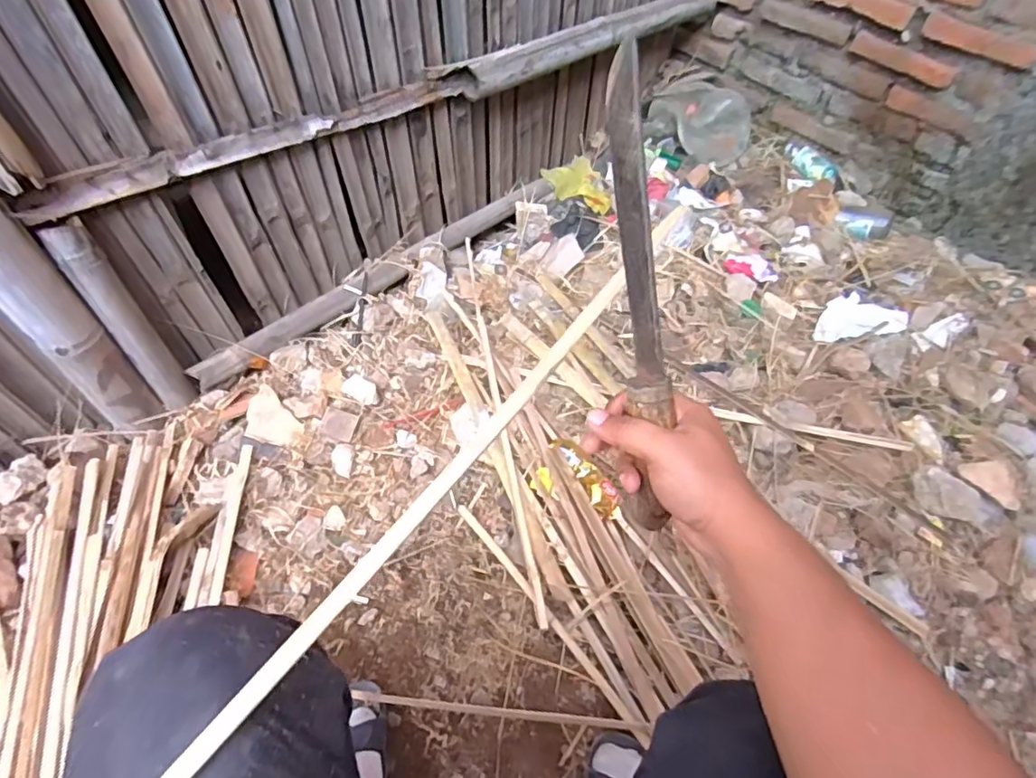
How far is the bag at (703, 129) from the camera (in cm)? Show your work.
Endpoints: (642, 124), (750, 124)
True size: about 26.8 cm
Apparent size = 750 - 642 = 108 px
Focal length: about 570 px
Depth = focal length * true size / apparent size = 570 * 26.8 / 108 = 141.4 cm
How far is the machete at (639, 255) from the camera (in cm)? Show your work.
Endpoints: (630, 36), (655, 532)
True size: about 34.0 cm
Apparent size = sqrt((655 - 630)^2 + (532 - 36)^2) = 497 px
Depth = focal length * true size / apparent size = 570 * 34.0 / 497 = 39.0 cm
